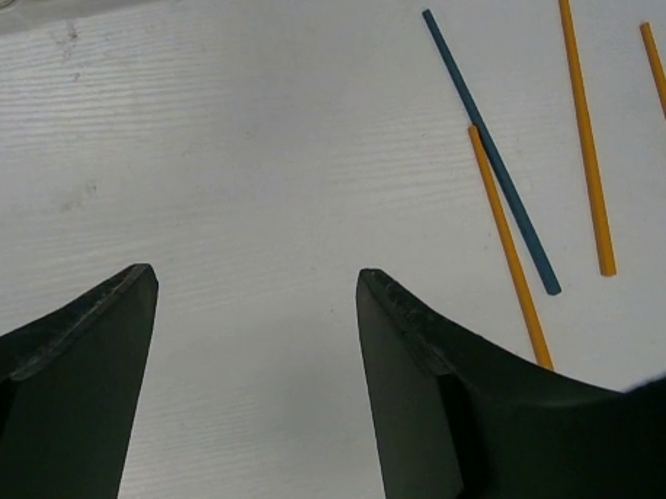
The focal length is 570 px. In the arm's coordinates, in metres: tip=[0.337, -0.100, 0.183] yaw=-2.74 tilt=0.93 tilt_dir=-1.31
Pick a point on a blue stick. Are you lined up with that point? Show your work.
Blue stick: at (506, 184)
Going straight down, the gripper lands at: (211, 256)
Gap right in the image ≈ 0.172 m
Gap up in the image ≈ 0.042 m
Image right, in the arm's axes = (cos(yaw), sin(yaw)) = (cos(-2.74), sin(-2.74)) = (-0.920, -0.391)
Image up, in the arm's axes = (-sin(yaw), cos(yaw)) = (0.391, -0.920)
Move = gap right · image right + gap up · image up = 0.172 · (-0.920, -0.391) + 0.042 · (0.391, -0.920) = (-0.142, -0.106) m
Goal = tip + move = (0.337, -0.100) + (-0.142, -0.106) = (0.195, -0.206) m
Length of the move = √((-0.142)² + (-0.106)²) = 0.177 m
Lined up (within 0.02 m)? 0.177 ≥ 0.02, so no
